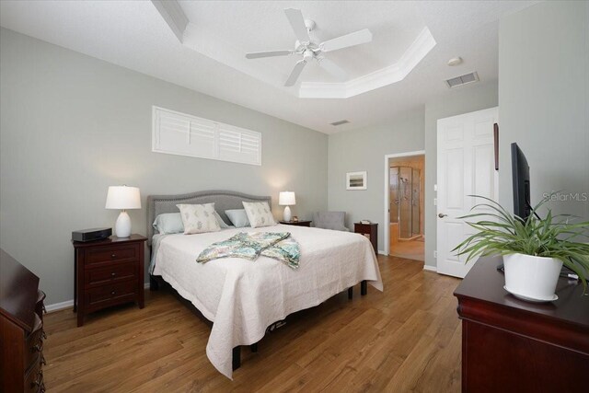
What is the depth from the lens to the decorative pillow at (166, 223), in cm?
301.0
